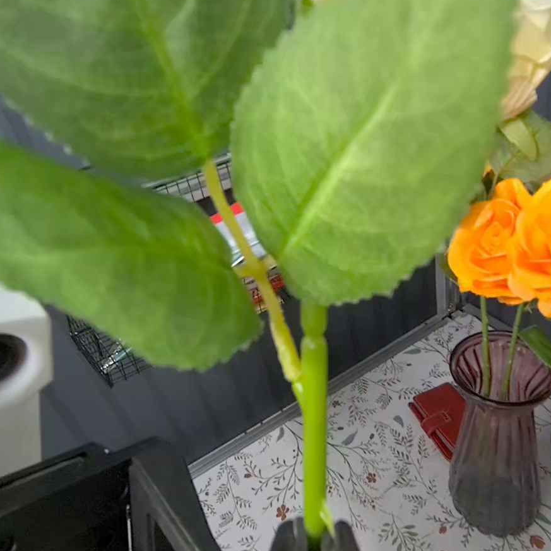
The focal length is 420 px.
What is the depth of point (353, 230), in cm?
6.0
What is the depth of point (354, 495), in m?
0.57
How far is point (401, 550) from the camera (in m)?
0.50
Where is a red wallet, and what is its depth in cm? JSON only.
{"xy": [436, 405], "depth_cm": 63.3}
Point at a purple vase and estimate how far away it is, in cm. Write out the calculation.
Location: (495, 460)
Edges: (504, 332), (504, 535)
Size in pixels = 535 − 332 = 203 px
Real size ≈ 22.2 cm
Depth = focal length × real size / size in pixels = 420 × 22.2 / 203 = 45.9 cm
